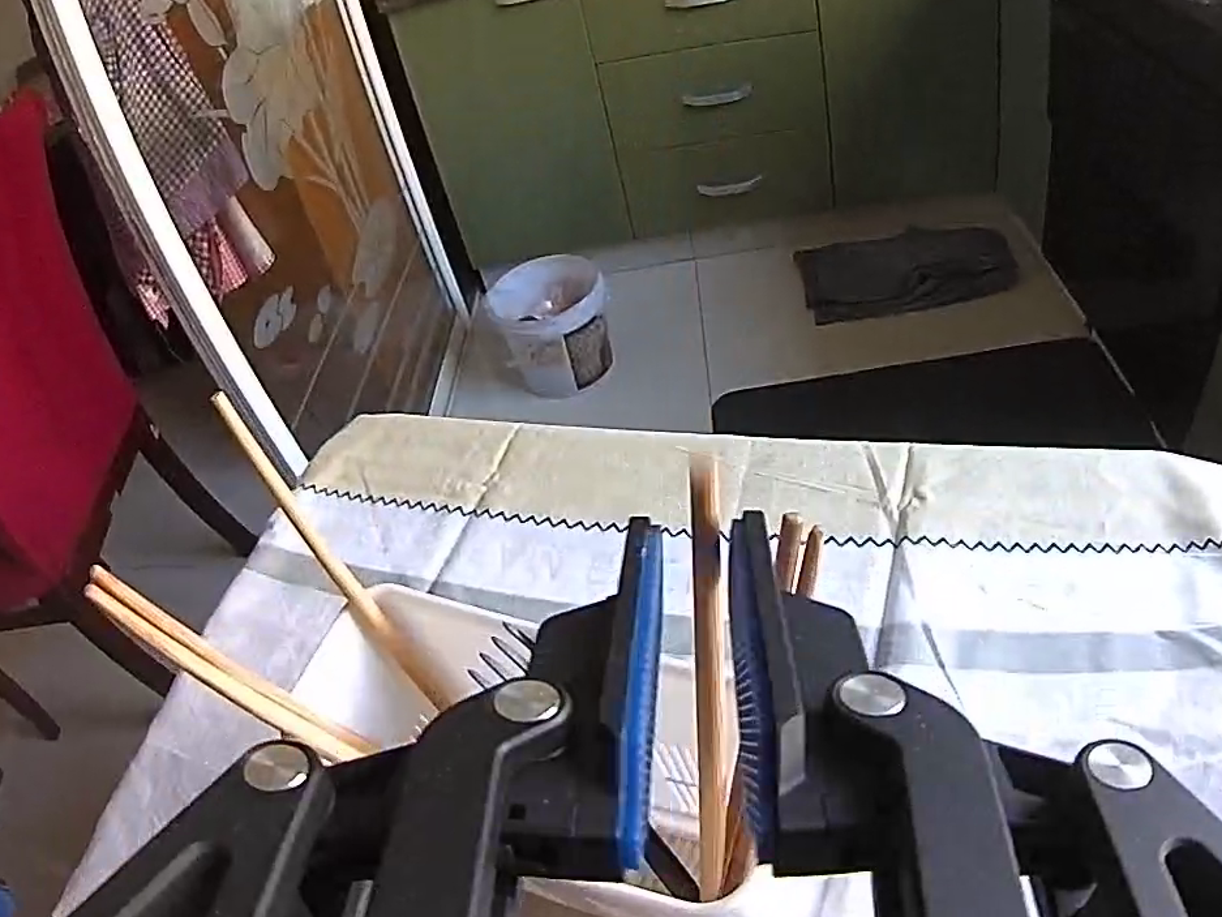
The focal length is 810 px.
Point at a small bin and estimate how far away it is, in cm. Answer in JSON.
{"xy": [549, 328], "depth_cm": 151.6}
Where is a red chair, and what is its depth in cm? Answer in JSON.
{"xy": [1, 328], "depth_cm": 78.6}
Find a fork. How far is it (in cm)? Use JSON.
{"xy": [504, 647], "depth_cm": 21.6}
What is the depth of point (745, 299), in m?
1.778
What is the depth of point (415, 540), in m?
0.453
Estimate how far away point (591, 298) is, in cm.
154.4
